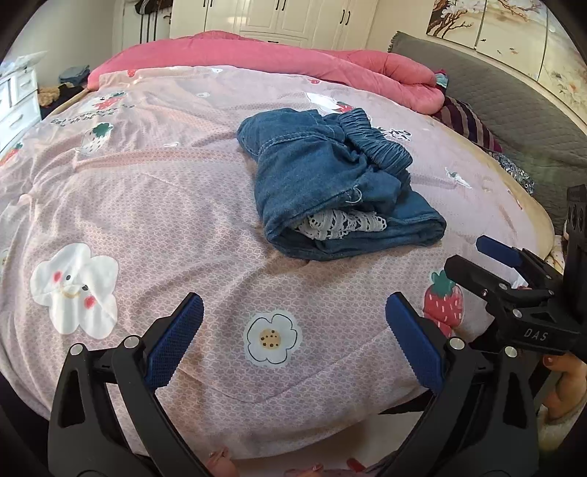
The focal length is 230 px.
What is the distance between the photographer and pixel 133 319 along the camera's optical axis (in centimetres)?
10.6

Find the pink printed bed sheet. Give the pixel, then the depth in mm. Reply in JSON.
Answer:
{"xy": [147, 220], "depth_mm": 152}

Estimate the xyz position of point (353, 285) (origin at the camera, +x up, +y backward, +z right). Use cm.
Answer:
(-3.6, -15.5, 4.2)

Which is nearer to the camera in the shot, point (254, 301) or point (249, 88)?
point (254, 301)

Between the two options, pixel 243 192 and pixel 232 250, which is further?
pixel 243 192

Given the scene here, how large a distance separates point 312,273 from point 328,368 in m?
0.065

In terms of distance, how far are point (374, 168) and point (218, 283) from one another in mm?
157

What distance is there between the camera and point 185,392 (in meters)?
0.096

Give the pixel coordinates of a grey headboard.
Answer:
(495, 103)

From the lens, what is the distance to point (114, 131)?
0.231 meters

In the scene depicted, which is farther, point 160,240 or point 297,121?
point 297,121

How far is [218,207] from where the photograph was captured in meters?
0.178

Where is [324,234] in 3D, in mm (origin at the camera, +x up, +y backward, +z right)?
(0, -159, 22)

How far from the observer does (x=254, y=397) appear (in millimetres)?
106

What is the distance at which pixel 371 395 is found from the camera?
0.391ft

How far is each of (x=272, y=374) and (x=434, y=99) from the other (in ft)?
4.275

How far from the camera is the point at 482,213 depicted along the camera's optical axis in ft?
0.874

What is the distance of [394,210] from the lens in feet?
0.627

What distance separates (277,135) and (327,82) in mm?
580
